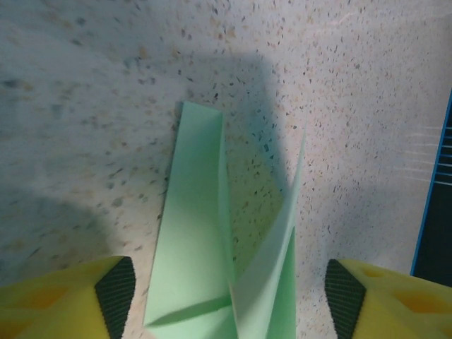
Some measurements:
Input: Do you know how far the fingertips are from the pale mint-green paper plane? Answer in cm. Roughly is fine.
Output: 5
